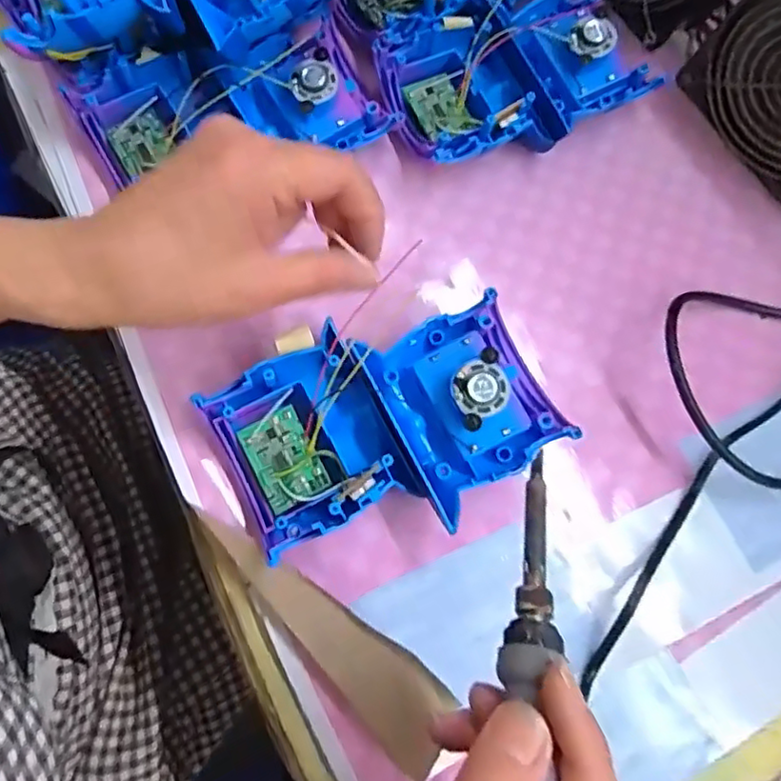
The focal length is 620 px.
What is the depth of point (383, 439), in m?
0.28
